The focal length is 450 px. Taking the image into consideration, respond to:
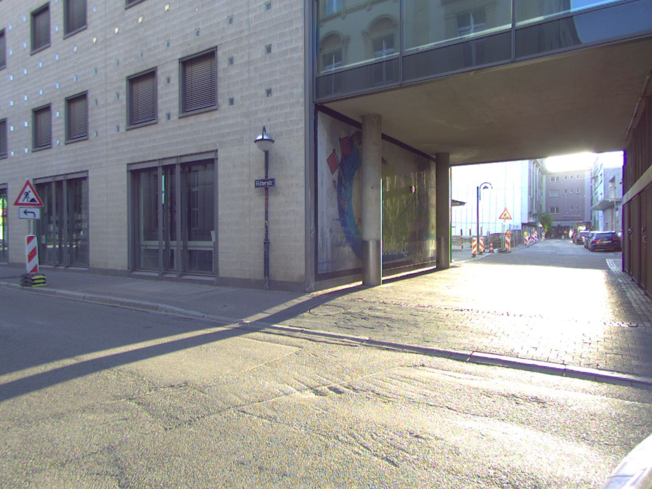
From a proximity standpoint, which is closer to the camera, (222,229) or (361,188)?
(222,229)

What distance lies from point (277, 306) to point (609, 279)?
10.1 metres

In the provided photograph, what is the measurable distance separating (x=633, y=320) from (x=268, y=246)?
685 centimetres

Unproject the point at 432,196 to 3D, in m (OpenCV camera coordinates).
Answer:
(4.09, -1.79, 17.96)

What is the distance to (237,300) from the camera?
30.3 feet

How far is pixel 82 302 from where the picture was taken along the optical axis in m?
9.61

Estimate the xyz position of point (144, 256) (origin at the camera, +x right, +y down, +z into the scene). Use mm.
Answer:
(-5819, 391, 13834)

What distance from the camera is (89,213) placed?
14.3 metres

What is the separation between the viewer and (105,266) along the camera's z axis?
14.0 meters

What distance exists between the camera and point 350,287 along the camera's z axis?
1070 centimetres

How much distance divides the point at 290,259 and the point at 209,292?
6.58 feet

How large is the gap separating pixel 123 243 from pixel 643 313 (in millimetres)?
12763

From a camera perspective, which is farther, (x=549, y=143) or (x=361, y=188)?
(x=549, y=143)

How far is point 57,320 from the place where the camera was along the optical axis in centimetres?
731

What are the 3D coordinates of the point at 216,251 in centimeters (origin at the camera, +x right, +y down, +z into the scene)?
(-287, 19, 1151)

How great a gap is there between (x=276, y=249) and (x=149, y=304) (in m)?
3.11

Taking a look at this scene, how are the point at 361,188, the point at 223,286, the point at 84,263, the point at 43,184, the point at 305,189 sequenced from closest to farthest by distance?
the point at 305,189, the point at 223,286, the point at 361,188, the point at 84,263, the point at 43,184

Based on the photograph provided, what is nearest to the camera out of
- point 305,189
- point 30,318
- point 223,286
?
point 30,318

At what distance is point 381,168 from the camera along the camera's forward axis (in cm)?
1354

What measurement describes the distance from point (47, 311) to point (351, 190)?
7523 mm

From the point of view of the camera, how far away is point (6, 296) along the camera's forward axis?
32.9 feet

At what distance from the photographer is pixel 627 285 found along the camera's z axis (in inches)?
475

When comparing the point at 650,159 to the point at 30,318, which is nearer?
the point at 30,318
